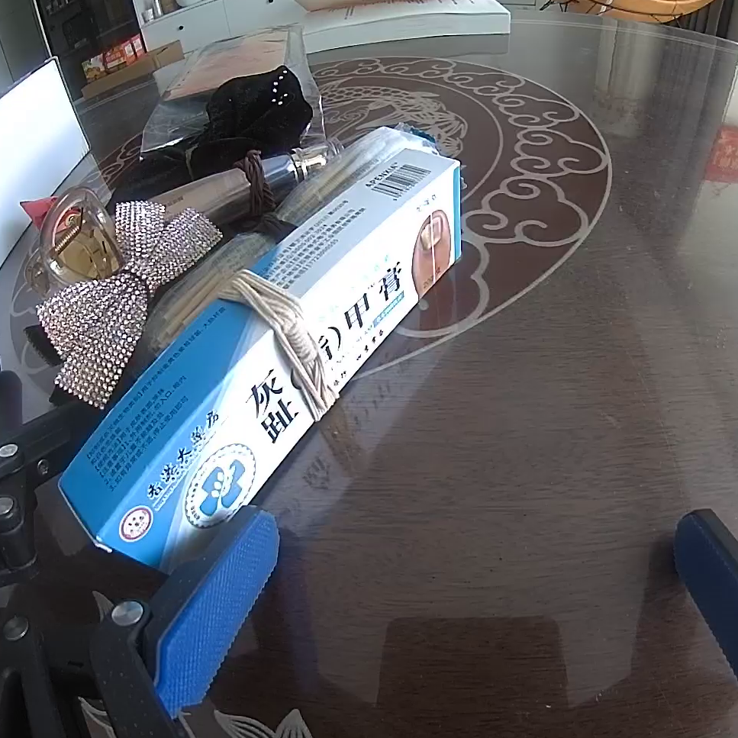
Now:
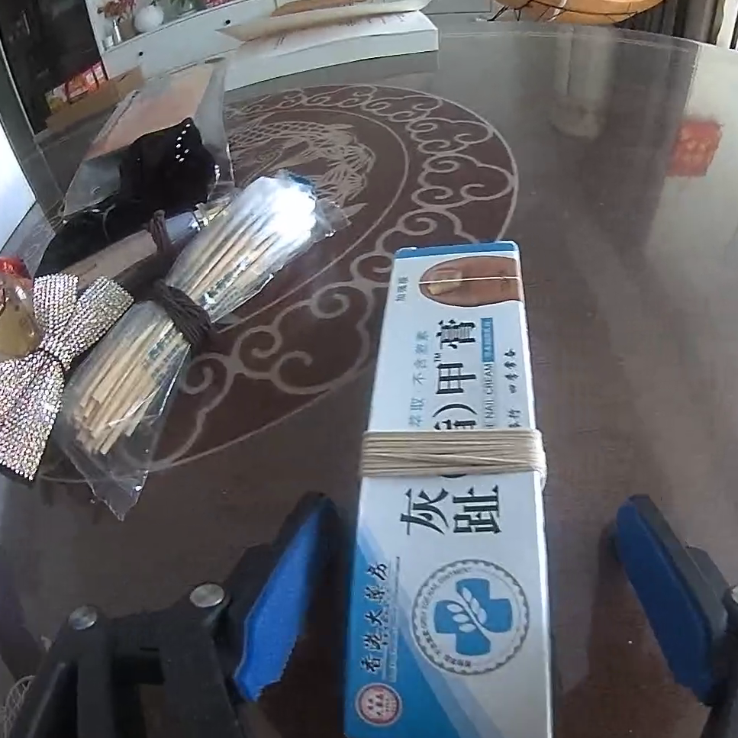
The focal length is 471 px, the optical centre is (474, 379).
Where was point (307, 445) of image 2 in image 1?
[430, 387]
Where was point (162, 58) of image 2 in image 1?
[202, 33]
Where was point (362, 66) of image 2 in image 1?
[432, 42]
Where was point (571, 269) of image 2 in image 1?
[670, 243]
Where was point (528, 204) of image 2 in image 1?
[622, 181]
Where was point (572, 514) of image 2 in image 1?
[692, 464]
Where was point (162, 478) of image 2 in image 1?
hidden
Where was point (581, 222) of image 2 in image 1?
[673, 202]
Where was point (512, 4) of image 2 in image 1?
out of view
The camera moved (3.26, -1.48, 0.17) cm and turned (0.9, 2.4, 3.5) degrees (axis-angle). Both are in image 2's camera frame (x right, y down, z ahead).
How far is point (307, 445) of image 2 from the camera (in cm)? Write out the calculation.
Match in image 1: (430, 387)
Lens distortion: too large to triangulate
Estimated depth: about 13.9 cm
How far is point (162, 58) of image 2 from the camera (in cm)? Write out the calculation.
Match in image 1: (202, 33)
Lens distortion: too large to triangulate
Estimated depth: about 187.4 cm
